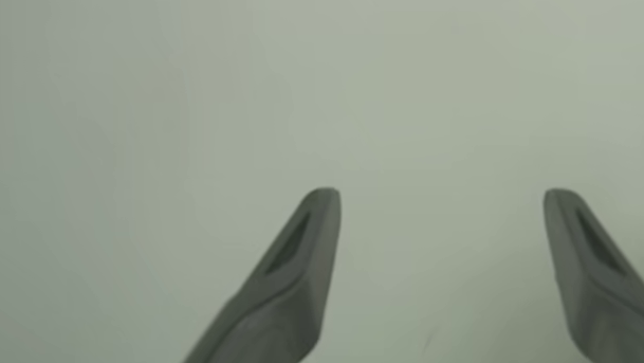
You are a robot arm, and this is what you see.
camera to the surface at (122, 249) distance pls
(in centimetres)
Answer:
66.1
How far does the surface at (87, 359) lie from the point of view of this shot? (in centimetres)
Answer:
68.4
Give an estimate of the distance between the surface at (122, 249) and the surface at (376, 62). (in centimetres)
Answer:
37.1
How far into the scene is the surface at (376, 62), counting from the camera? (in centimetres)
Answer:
65.8
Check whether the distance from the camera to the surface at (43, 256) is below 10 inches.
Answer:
No
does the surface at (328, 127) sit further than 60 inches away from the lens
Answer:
No
